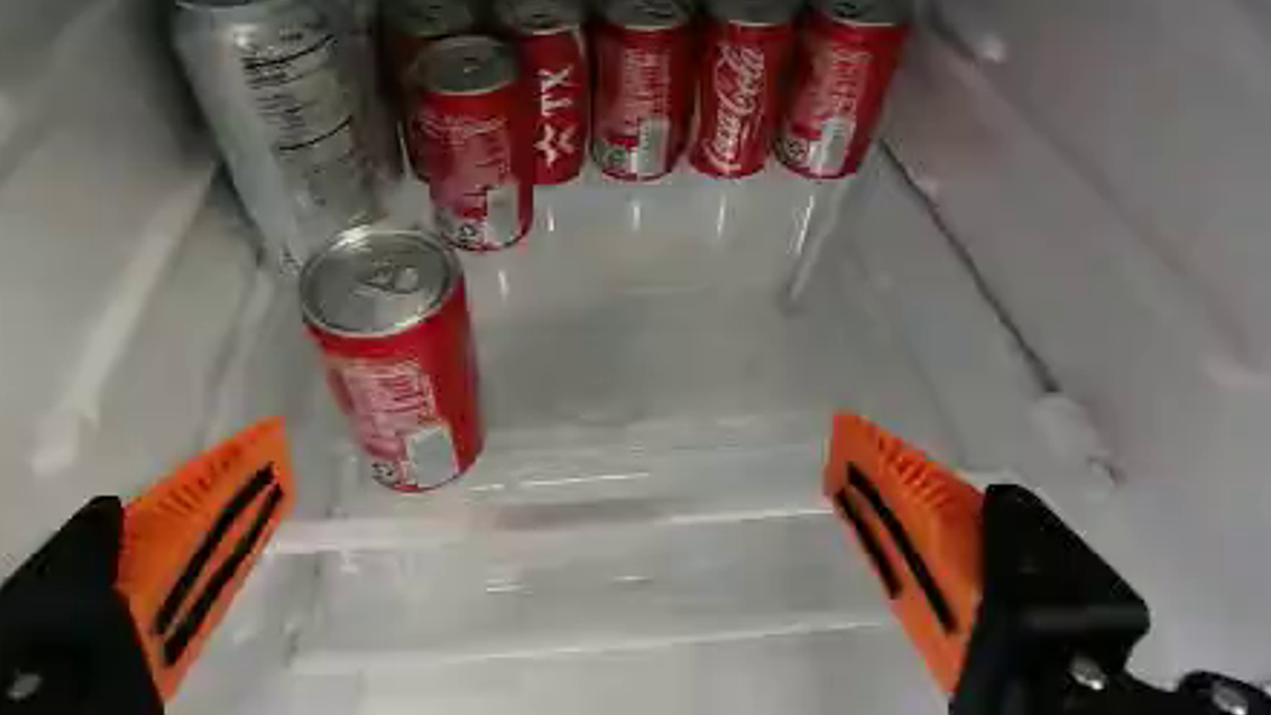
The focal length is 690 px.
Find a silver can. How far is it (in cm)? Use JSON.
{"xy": [255, 21], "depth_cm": 26.0}
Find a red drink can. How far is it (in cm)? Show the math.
Location: (747, 38)
Endpoints: (701, 74), (784, 83)
Size in the image = √((784 - 701)² + (83 - 74)²) = 83 px
Actual size ≈ 4.5 cm
Distance from the camera = focal length · actual size / size in the image = 690 · 4.5 / 83 = 37.4 cm
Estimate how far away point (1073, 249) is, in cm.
29.7
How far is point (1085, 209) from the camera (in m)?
0.289
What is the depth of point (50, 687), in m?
0.101
